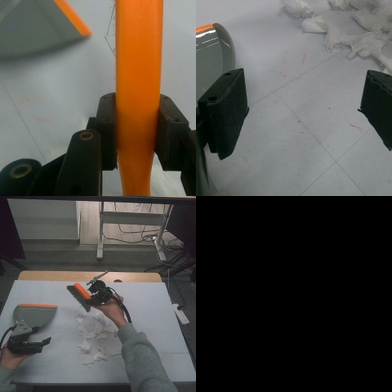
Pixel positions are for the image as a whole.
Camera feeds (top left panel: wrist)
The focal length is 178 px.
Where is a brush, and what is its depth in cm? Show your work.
Location: (138, 73)
Endpoints: (116, 98), (159, 98)
Span in the image = 159 − 116 = 43 px
Real span ≈ 2.1 cm
Depth = focal length × real span ÷ span in the image = 178 × 2.1 ÷ 43 = 8.7 cm
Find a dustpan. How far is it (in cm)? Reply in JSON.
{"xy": [15, 28], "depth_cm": 26.3}
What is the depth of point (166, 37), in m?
0.244
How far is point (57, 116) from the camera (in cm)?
21.3
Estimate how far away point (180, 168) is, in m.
0.079
